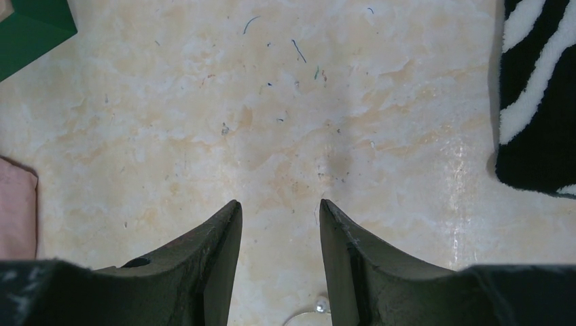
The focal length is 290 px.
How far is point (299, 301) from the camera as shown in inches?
11.03

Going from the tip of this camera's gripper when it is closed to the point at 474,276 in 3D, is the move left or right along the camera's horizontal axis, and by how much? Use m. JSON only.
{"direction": "right", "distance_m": 0.026}

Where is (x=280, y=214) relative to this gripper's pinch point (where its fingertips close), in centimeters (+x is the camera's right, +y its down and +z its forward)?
(-0.3, 2.6, 12.8)

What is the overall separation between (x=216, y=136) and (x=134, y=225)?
14.9cm

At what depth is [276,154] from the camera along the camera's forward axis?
273 mm

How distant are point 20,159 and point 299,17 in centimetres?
40.2

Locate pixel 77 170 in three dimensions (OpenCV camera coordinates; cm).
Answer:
(-25.6, 0.6, 35.3)

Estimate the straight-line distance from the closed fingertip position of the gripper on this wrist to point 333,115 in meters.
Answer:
0.130

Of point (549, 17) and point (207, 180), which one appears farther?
point (207, 180)

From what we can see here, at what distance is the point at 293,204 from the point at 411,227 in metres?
0.103

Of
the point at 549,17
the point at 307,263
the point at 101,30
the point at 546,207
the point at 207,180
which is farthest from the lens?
the point at 101,30

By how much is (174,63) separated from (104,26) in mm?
101

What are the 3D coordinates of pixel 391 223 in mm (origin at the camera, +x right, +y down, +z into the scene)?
(87, 49, 247)

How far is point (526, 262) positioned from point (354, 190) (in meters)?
0.138

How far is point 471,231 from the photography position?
229 mm

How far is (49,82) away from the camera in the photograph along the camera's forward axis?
352 mm

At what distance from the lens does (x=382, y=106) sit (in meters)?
0.240

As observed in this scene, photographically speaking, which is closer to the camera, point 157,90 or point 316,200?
point 316,200

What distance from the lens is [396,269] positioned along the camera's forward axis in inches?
2.67

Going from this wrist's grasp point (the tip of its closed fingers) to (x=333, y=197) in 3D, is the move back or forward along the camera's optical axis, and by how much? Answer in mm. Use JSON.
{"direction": "forward", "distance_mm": 111}

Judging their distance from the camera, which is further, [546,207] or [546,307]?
[546,207]

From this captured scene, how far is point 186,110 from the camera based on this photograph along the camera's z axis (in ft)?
0.976

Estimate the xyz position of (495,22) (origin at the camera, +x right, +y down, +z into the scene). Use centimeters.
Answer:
(15.1, -10.4, 21.1)

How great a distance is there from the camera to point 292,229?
275 mm

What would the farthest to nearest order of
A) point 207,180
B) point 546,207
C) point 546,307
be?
1. point 207,180
2. point 546,207
3. point 546,307

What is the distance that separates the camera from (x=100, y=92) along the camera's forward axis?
0.329 metres

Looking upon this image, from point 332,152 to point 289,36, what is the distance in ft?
0.359
